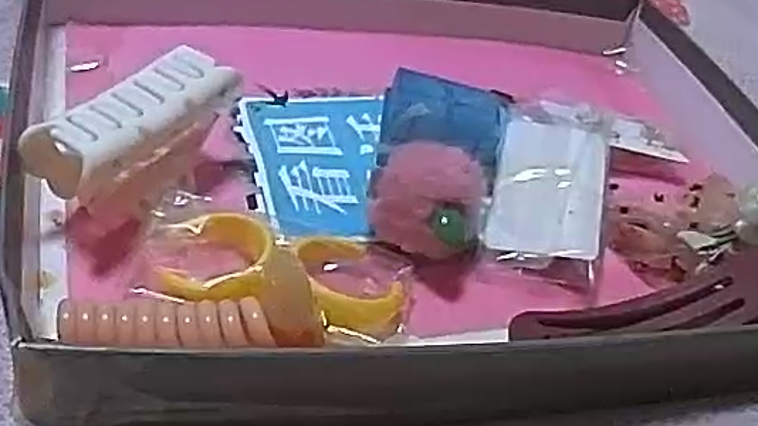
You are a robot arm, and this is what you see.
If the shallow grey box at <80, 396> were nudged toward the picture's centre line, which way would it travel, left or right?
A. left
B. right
B. right

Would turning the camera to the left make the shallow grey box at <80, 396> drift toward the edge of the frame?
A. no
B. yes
A. no

